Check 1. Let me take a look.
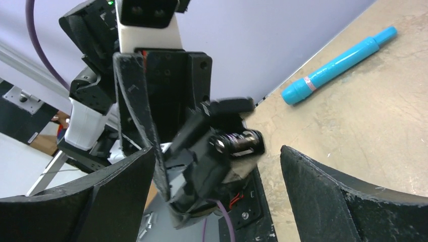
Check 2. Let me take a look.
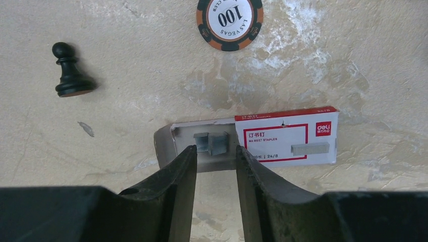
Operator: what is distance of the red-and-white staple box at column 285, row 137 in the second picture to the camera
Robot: Roughly 14.7 cm.
